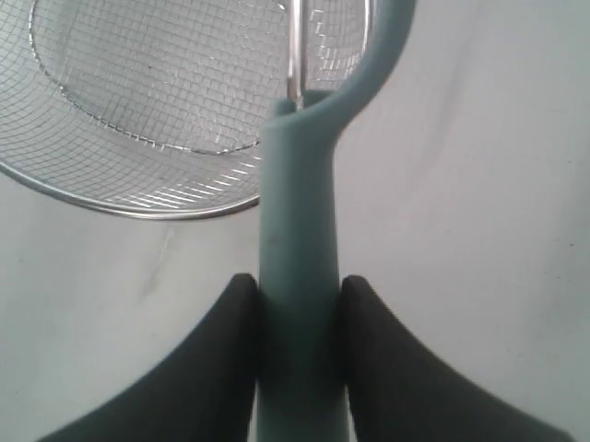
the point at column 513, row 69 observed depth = 25.0 cm.
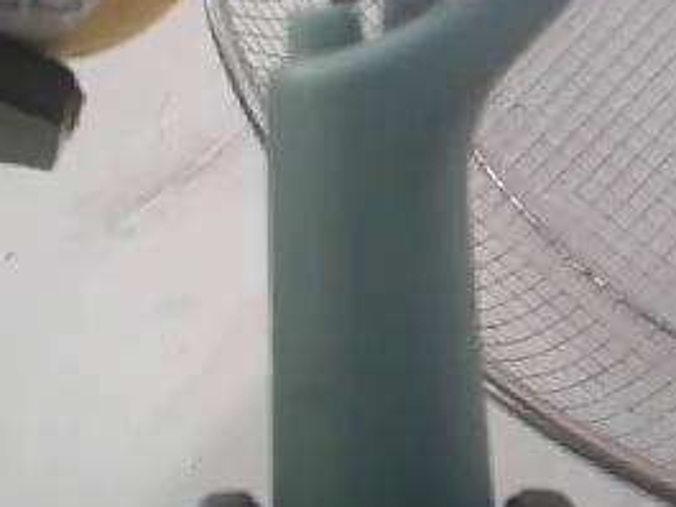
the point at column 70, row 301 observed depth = 37.6 cm.
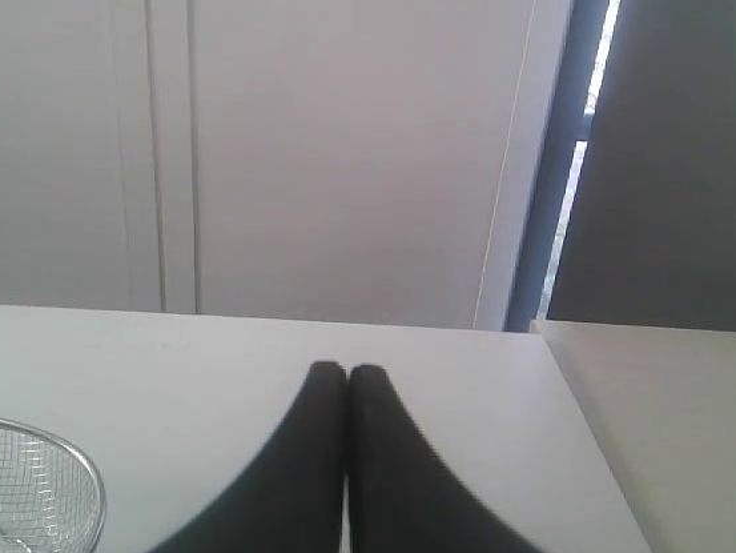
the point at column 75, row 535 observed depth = 46.8 cm.
